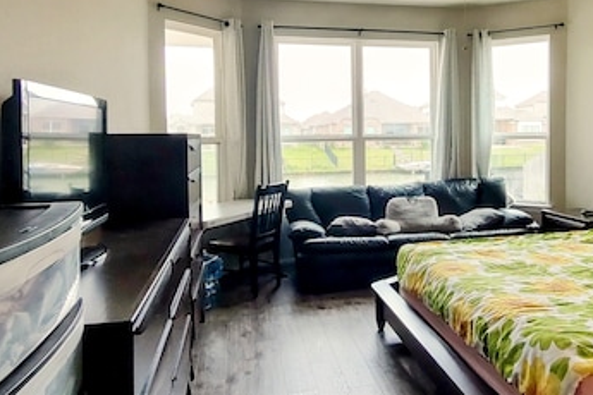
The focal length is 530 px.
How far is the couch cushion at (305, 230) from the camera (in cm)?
446.1
